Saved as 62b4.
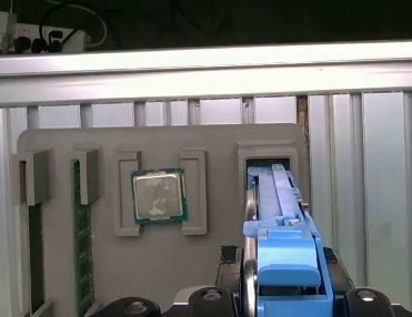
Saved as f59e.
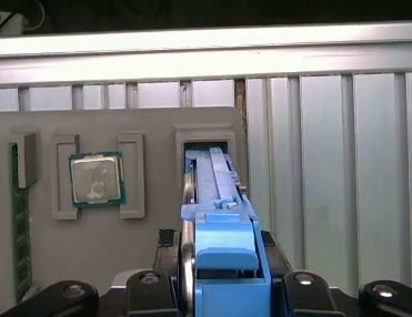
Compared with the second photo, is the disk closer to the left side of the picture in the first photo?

no

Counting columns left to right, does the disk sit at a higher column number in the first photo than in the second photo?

yes

